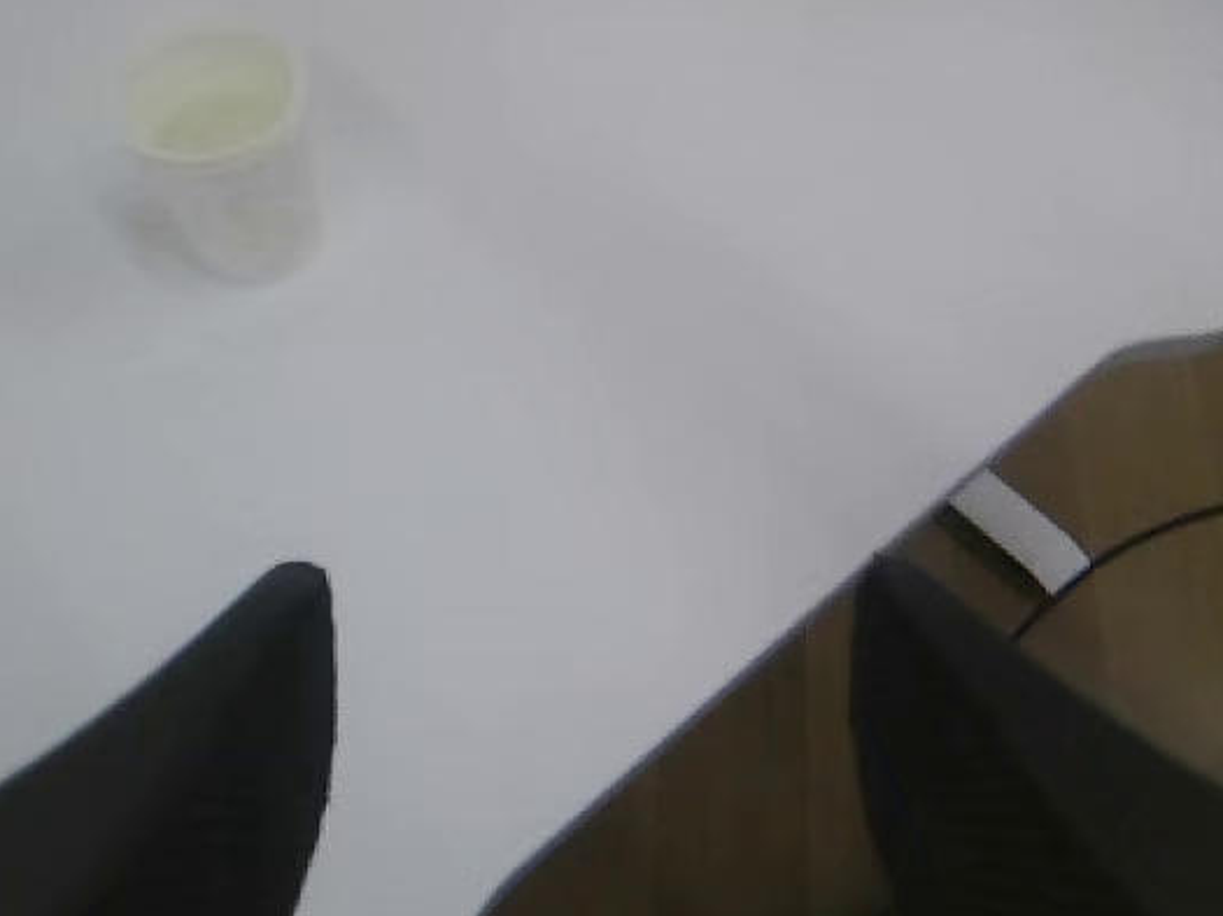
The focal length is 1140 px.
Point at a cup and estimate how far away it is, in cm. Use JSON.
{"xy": [217, 131], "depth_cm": 45.6}
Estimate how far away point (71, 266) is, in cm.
48.5
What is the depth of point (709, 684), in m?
0.38
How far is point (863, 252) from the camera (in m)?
0.48
